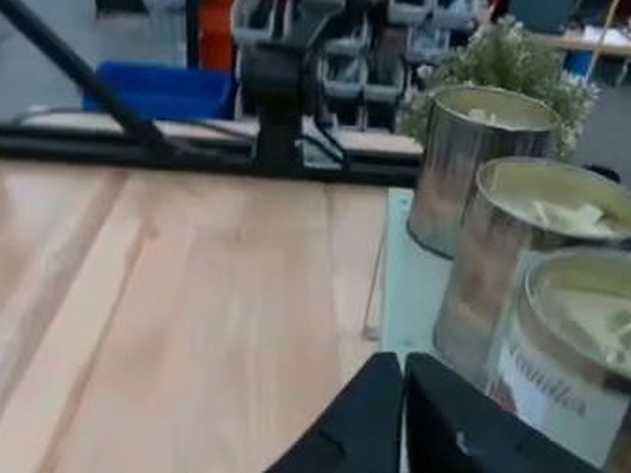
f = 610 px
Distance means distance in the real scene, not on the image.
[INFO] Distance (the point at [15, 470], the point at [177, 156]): 0.455 m
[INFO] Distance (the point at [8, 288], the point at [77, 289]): 0.057 m
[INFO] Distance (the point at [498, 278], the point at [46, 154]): 0.656 m
